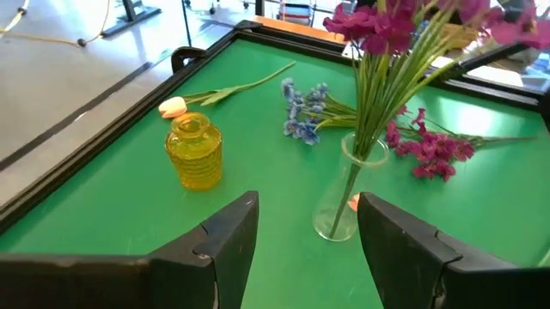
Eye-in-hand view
To make the yellow vase at (193, 138) bump the blue flower at (293, 127) by a sideways shove, should the shove go rightward or leftward, as the camera sees it?
rightward

A person facing toward the camera: which side of the yellow vase at (193, 138) is the blue flower at (293, 127) on for them, left or right?
left

